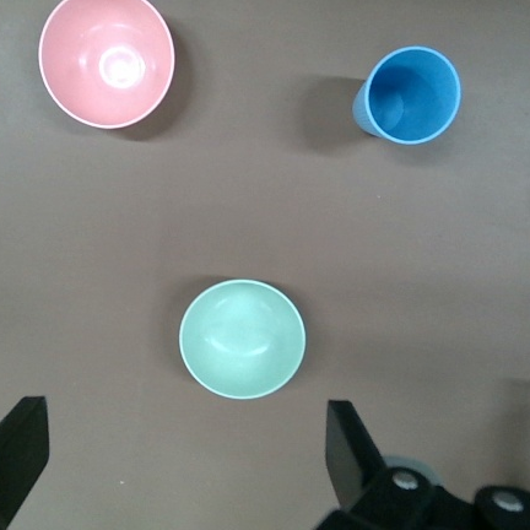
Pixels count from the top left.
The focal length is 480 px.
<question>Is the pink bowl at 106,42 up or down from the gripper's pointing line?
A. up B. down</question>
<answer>A.</answer>
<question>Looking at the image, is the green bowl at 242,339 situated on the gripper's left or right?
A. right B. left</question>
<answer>A.</answer>
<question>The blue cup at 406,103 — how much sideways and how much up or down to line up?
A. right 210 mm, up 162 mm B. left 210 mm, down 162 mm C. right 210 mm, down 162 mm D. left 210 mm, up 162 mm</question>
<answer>A.</answer>
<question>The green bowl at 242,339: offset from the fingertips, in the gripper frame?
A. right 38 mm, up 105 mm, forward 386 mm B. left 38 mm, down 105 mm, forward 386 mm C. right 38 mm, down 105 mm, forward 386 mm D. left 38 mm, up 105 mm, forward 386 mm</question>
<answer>C.</answer>
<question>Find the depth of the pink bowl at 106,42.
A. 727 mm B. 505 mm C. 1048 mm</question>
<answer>B.</answer>
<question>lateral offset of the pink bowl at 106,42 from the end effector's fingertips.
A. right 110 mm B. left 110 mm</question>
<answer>B.</answer>
